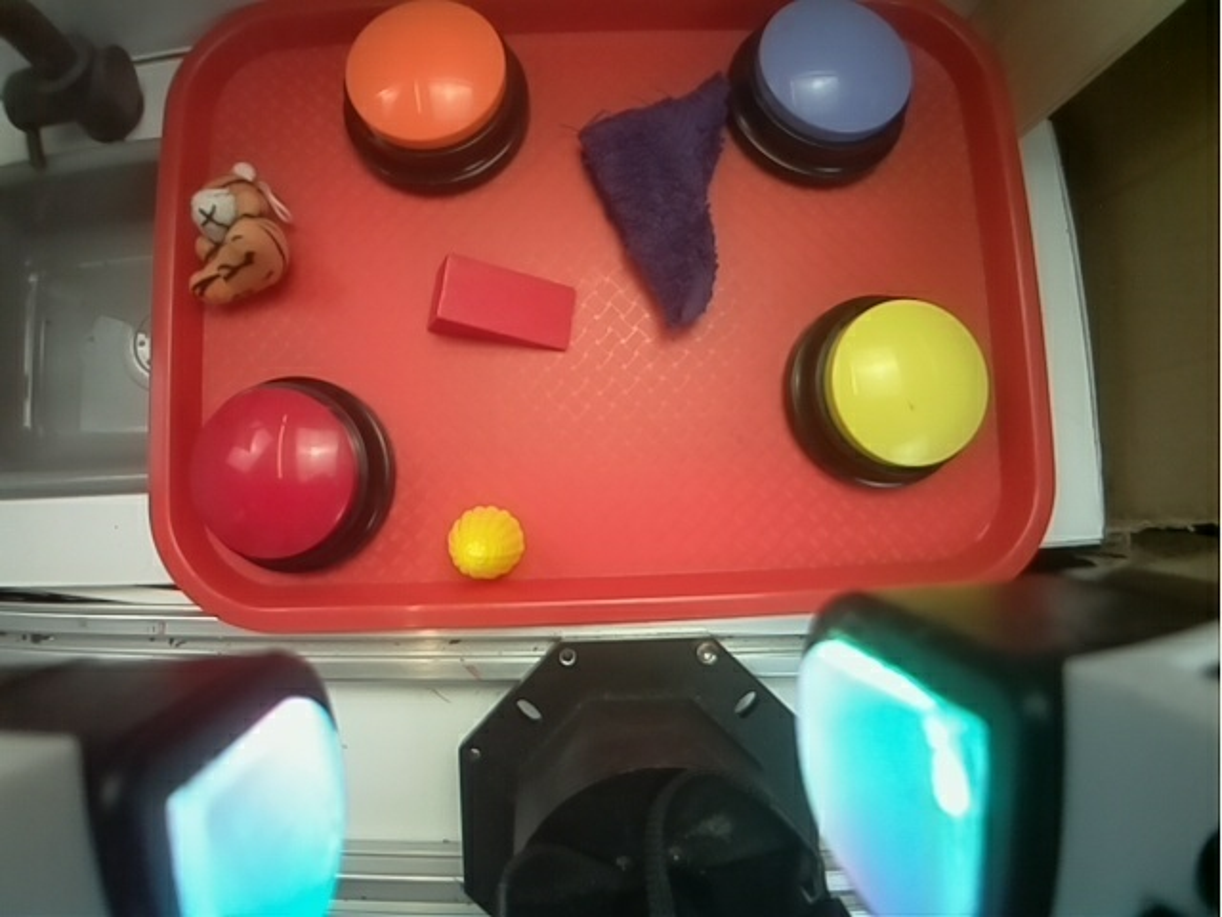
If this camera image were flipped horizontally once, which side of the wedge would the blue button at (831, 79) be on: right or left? Left
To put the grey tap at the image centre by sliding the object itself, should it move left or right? Right
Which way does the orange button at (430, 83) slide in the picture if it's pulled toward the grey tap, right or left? Left
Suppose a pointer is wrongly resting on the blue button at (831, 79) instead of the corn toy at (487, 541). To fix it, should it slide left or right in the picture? Left
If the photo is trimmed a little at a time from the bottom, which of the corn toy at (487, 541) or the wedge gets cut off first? The corn toy
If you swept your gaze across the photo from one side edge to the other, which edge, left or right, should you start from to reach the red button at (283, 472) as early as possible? Left
